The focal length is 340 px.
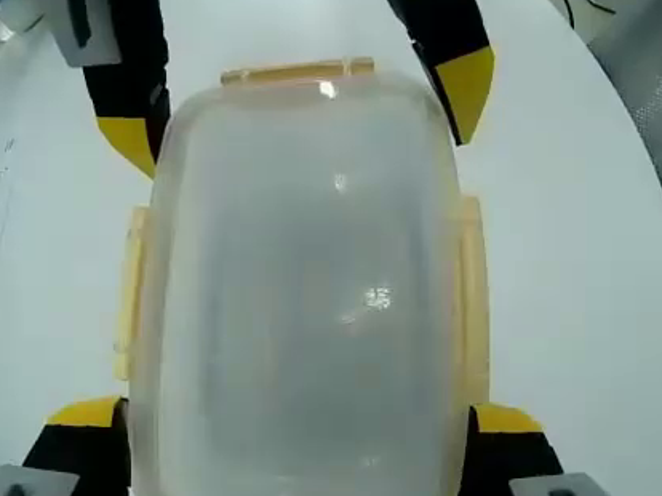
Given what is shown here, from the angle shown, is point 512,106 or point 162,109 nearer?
point 162,109

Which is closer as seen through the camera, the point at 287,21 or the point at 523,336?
the point at 523,336

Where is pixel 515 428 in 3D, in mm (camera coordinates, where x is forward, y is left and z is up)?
(78, -55, -52)

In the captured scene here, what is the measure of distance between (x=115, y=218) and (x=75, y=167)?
8.0 centimetres

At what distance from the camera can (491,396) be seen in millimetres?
144

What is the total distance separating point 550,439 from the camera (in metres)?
0.13

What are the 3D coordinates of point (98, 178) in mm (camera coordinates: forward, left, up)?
(204, 171, 52)

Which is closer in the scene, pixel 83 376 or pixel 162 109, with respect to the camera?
pixel 162 109

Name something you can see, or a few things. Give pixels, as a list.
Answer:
- yellow latches (131, 293)
- end latches (296, 72)
- clear plastic container (296, 316)
- white desk (0, 268)

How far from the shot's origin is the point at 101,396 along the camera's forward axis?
0.524ft

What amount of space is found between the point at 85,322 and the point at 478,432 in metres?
0.22

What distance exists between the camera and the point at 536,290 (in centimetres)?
15.6

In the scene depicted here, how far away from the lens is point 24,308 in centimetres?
18.2

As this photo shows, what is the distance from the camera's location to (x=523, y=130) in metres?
0.18

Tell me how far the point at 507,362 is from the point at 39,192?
36.6cm

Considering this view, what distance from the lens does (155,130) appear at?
103mm

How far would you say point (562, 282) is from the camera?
156mm

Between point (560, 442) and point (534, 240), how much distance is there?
11.5cm
